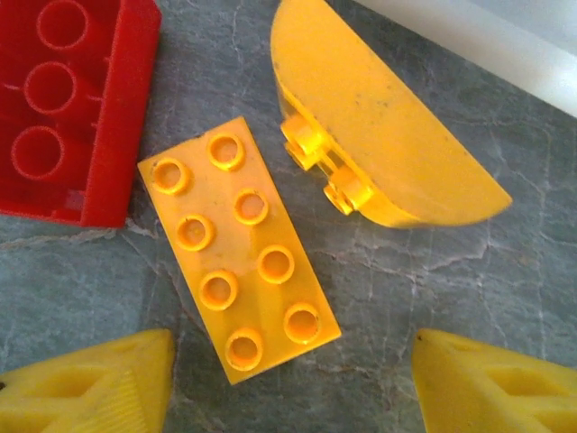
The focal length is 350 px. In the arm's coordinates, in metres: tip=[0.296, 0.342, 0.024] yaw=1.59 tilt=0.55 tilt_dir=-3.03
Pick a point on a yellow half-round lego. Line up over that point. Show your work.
Yellow half-round lego: at (378, 149)
Where the gripper would land: (293, 346)
Offset right in the picture ≈ 0.019 m
Offset up in the picture ≈ 0.046 m
Picture right, in the arm's axes = (cos(yaw), sin(yaw)) = (cos(1.59), sin(1.59)) = (-0.019, 1.000)
Picture up, in the arm's axes = (-sin(yaw), cos(yaw)) = (-1.000, -0.019)
Move = offset right · picture right + offset up · picture up = 0.019 · (-0.019, 1.000) + 0.046 · (-1.000, -0.019) = (-0.046, 0.018) m
Goal = tip + move = (0.296, 0.342) + (-0.046, 0.018) = (0.250, 0.360) m
Distance to move = √((-0.046)² + 0.018²) = 0.049 m
Lined up already (within 0.02 m)? 0.049 ≥ 0.02, so no
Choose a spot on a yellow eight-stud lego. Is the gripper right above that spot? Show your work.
Yellow eight-stud lego: at (240, 247)
Where the gripper would land: (293, 346)
Offset right in the picture ≈ -0.013 m
Offset up in the picture ≈ 0.026 m
Picture right, in the arm's axes = (cos(yaw), sin(yaw)) = (cos(1.59), sin(1.59)) = (-0.019, 1.000)
Picture up, in the arm's axes = (-sin(yaw), cos(yaw)) = (-1.000, -0.019)
Move = offset right · picture right + offset up · picture up = -0.013 · (-0.019, 1.000) + 0.026 · (-1.000, -0.019) = (-0.026, -0.013) m
Goal = tip + move = (0.296, 0.342) + (-0.026, -0.013) = (0.270, 0.329) m
Distance to move = √((-0.026)² + (-0.013)²) = 0.029 m
Lined up (within 0.02 m)? 0.029 ≥ 0.02, so no
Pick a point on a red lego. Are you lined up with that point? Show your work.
Red lego: at (72, 109)
Where the gripper would land: (293, 346)
Offset right in the picture ≈ -0.053 m
Offset up in the picture ≈ 0.060 m
Picture right, in the arm's axes = (cos(yaw), sin(yaw)) = (cos(1.59), sin(1.59)) = (-0.019, 1.000)
Picture up, in the arm's axes = (-sin(yaw), cos(yaw)) = (-1.000, -0.019)
Move = offset right · picture right + offset up · picture up = -0.053 · (-0.019, 1.000) + 0.060 · (-1.000, -0.019) = (-0.059, -0.054) m
Goal = tip + move = (0.296, 0.342) + (-0.059, -0.054) = (0.237, 0.288) m
Distance to move = √((-0.059)² + (-0.054)²) = 0.080 m
Lined up (within 0.02 m)? 0.080 ≥ 0.02, so no
